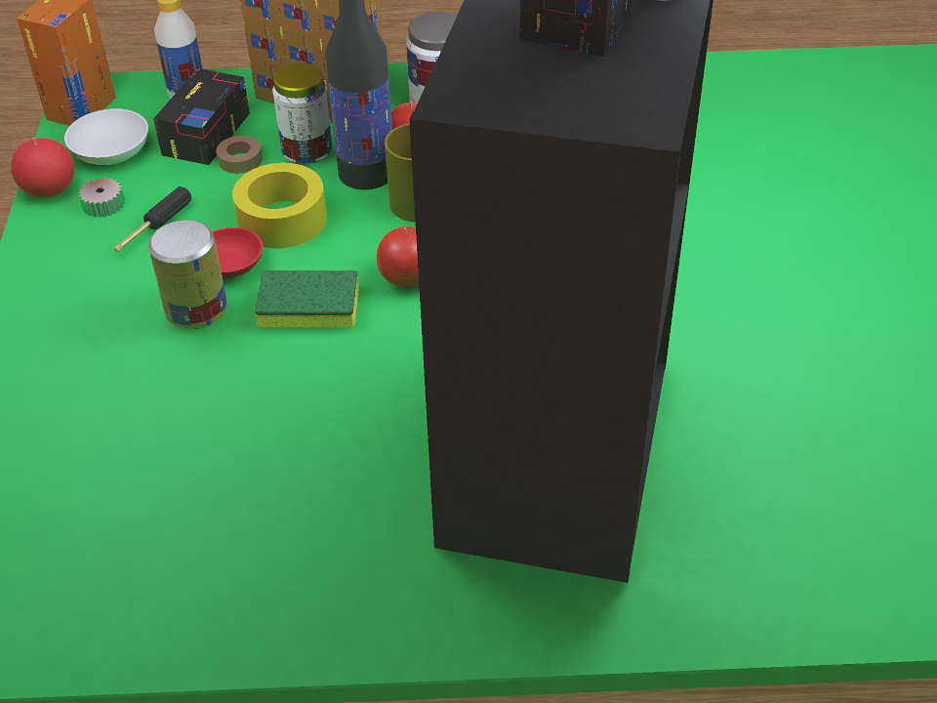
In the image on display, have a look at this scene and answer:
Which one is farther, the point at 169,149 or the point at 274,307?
the point at 169,149

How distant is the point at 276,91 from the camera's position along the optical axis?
1.68 meters

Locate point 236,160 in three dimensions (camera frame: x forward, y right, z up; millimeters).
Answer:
(1726, -308, 253)

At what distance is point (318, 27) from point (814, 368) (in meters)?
0.78

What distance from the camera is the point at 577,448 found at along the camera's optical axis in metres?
1.14

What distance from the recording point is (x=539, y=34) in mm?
998

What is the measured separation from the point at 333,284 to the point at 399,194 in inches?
6.70

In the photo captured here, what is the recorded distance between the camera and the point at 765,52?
192.5cm

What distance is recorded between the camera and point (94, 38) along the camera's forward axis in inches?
70.19

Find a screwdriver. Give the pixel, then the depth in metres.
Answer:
[160, 213], 1.645 metres

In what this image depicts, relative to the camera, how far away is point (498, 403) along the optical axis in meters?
1.13

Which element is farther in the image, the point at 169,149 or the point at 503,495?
the point at 169,149

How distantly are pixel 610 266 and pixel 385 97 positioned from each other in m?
0.72

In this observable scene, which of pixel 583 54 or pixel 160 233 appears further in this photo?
pixel 160 233

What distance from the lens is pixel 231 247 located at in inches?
63.81

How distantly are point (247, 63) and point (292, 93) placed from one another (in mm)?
2035

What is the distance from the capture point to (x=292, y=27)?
1.74 meters

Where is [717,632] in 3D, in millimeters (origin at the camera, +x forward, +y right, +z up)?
(1223, 234, -264)
